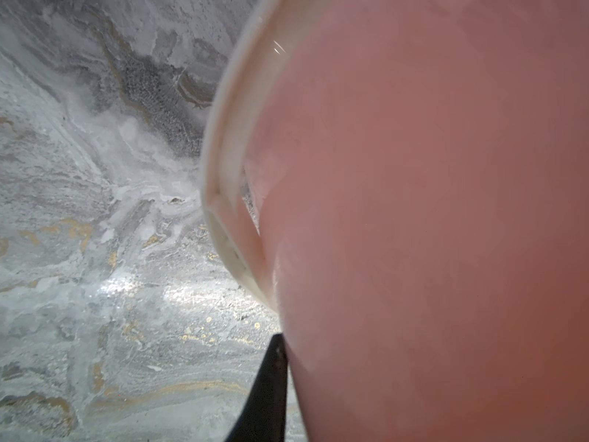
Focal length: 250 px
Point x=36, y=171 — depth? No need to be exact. ~16 cm.
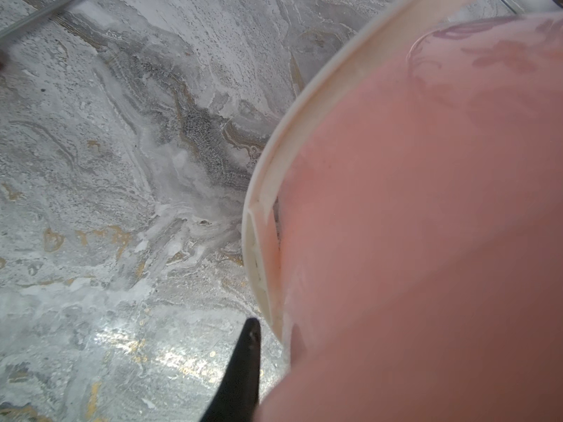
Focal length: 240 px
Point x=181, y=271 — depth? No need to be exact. ~19 cm.
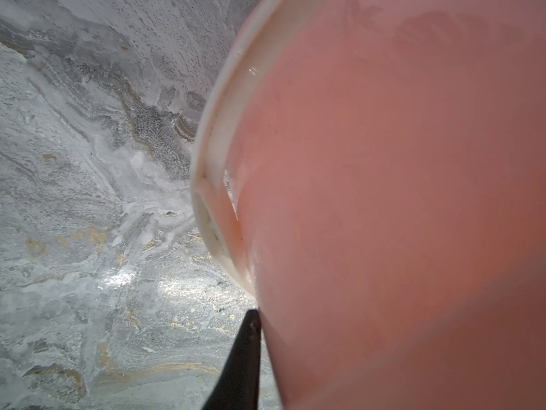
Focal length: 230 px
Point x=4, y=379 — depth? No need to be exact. ~21 cm.
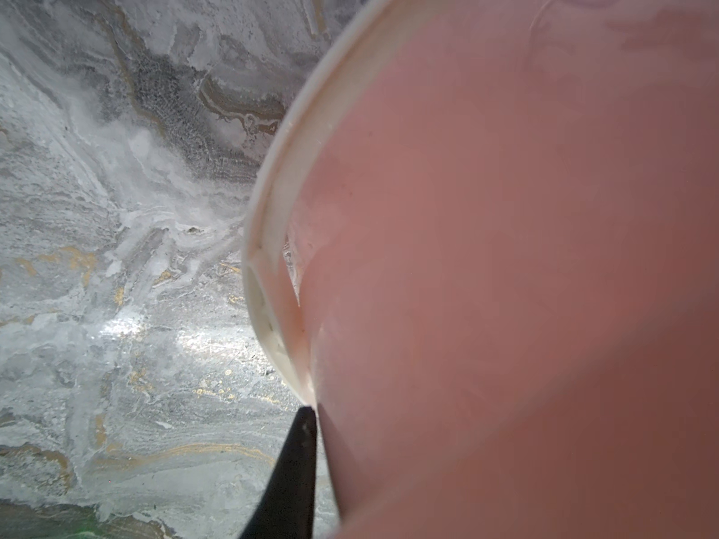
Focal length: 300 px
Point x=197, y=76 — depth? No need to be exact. ~16 cm.
